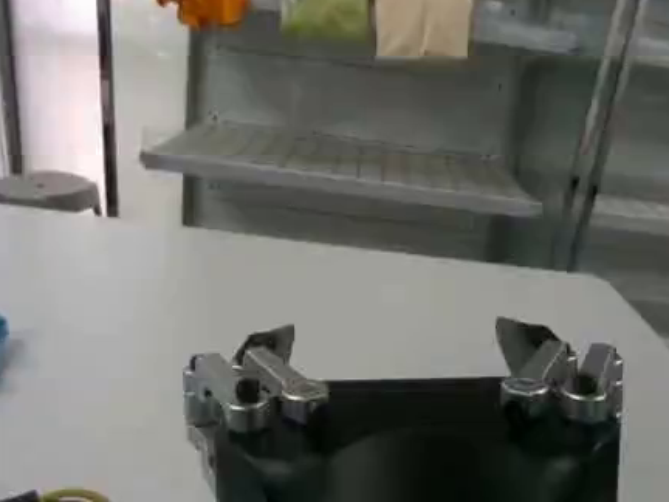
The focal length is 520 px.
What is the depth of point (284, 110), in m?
1.45
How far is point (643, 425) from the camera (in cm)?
38.0
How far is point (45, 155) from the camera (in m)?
1.73
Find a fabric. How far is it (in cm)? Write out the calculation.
Pixel: (423, 8)
Edge pixels: (375, 17), (470, 17)
Size in the image = 470 − 375 = 95 px
Actual size ≈ 19.0 cm
Distance = focal length × actual size / size in the image = 520 × 19.0 / 95 = 104.0 cm
